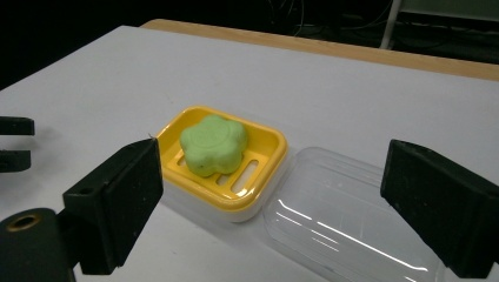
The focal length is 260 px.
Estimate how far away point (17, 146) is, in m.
0.341
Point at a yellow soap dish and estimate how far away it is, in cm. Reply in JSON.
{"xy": [267, 176], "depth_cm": 21.6}
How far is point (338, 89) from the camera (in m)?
0.334
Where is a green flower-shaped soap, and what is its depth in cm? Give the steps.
Location: (213, 142)
Edge pixels: (181, 148), (247, 140)
Size in pixels = sqrt((247 - 181)^2 + (148 - 140)^2) = 66 px
Real size ≈ 6.4 cm
Depth = focal length * real size / size in pixels = 260 * 6.4 / 66 = 25.2 cm
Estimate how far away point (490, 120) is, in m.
0.267
